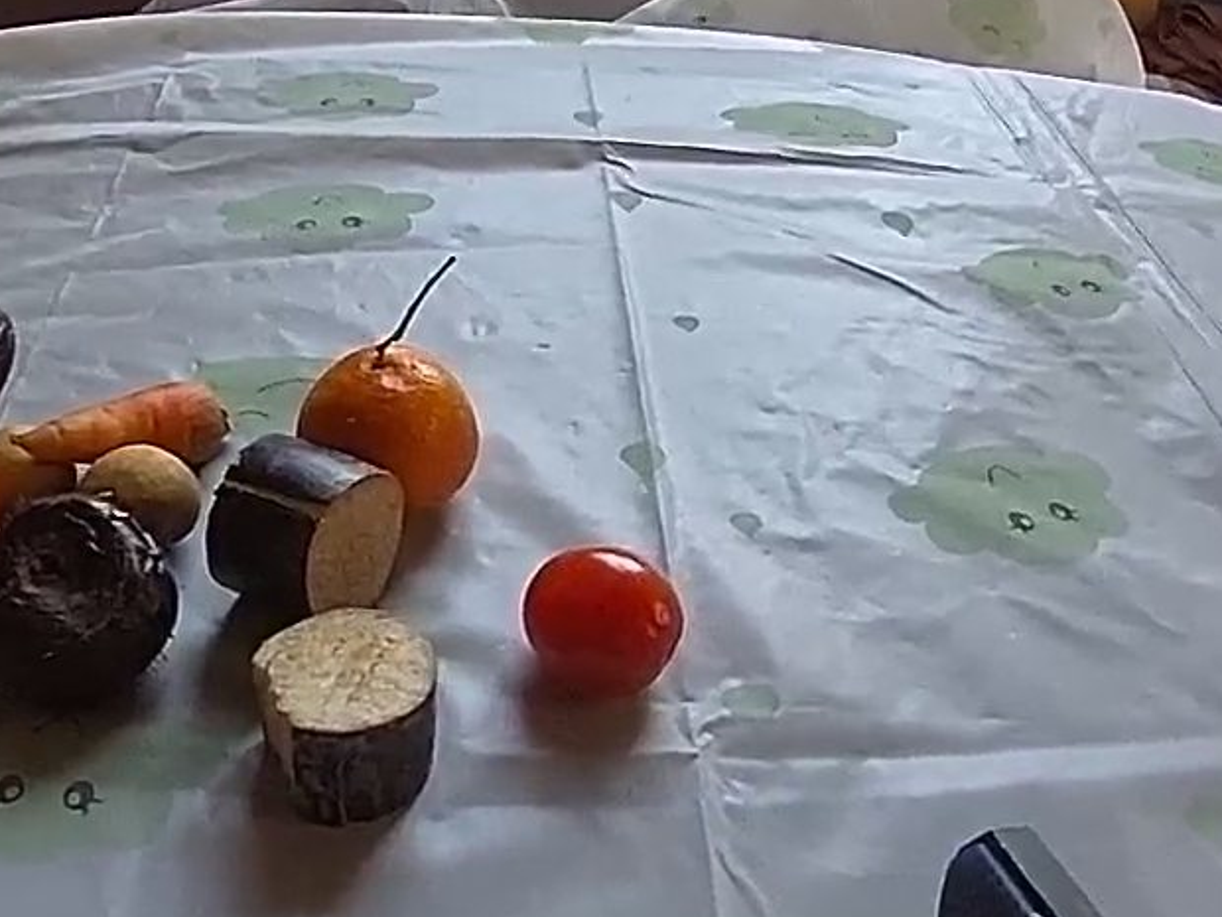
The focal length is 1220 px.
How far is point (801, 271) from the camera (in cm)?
35.8
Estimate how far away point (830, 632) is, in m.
0.246
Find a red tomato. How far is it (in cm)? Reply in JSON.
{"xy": [606, 622], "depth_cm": 22.5}
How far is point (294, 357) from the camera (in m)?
0.326
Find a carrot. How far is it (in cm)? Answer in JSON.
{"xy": [178, 417], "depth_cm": 27.8}
